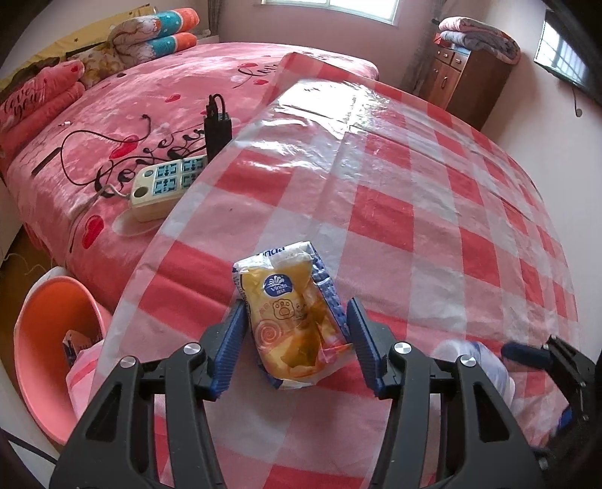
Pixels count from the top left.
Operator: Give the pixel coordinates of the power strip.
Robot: [166, 184]
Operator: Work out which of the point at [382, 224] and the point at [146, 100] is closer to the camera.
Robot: point at [382, 224]
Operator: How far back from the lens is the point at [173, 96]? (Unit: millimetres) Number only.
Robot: 516
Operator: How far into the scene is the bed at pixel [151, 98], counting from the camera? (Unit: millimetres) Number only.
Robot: 518
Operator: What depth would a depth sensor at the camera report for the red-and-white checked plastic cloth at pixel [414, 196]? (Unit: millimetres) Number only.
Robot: 200
